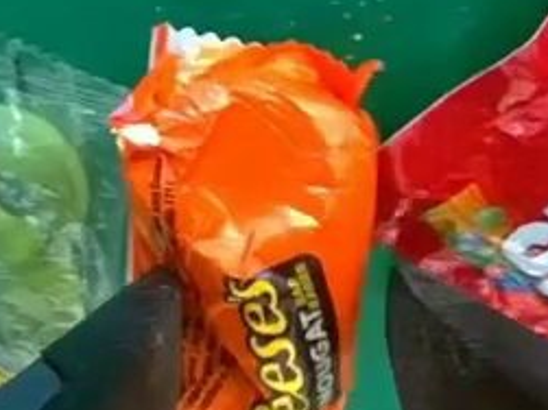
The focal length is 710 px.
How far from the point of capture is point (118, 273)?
4.43 inches

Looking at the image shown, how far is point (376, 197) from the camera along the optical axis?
0.103 metres

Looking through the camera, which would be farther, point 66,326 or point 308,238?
point 66,326

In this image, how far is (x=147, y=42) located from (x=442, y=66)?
0.040 metres

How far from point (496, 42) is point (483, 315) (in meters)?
0.035

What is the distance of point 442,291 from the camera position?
98 mm

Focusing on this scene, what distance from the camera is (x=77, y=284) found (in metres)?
0.114

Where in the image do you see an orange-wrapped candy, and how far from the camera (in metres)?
(260, 234), 0.091 metres

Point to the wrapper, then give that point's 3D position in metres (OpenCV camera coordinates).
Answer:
(175, 269), at (-0.014, 0.009, 0.097)

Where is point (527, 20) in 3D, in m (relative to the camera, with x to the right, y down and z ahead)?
(0.032, -0.024, 0.092)

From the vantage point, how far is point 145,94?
90 millimetres

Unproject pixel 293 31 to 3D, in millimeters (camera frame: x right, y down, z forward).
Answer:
(3, -23, 95)

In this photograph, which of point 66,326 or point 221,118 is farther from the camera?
point 66,326

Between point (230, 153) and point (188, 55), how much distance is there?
1.4 centimetres

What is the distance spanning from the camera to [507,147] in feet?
0.310

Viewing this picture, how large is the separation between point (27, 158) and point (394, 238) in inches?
2.22

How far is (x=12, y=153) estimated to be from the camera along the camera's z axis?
0.347 feet

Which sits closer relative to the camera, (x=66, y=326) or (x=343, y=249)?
(x=343, y=249)

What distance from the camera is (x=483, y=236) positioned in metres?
0.103
